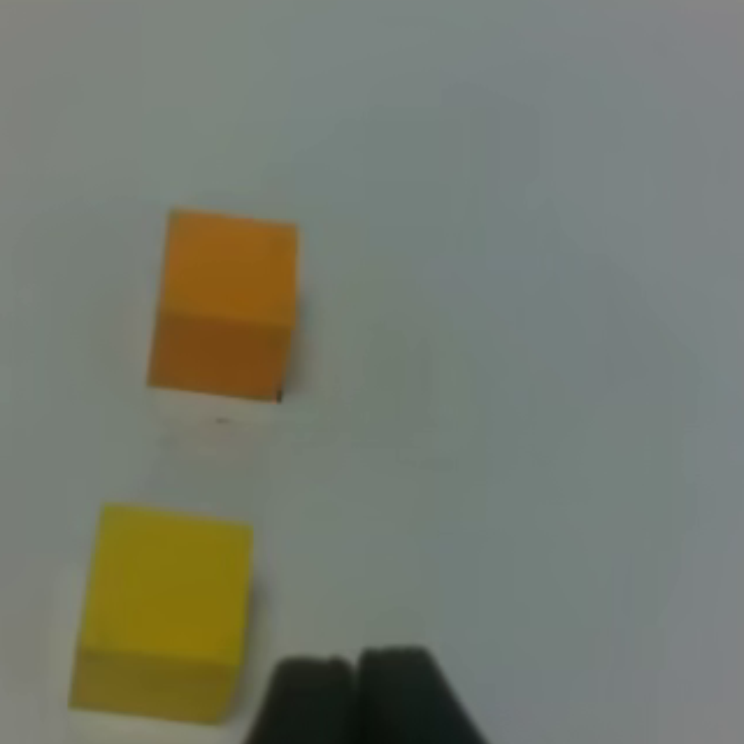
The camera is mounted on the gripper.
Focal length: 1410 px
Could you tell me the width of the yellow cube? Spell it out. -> forty-one millimetres
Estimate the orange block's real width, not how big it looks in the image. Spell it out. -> forty millimetres
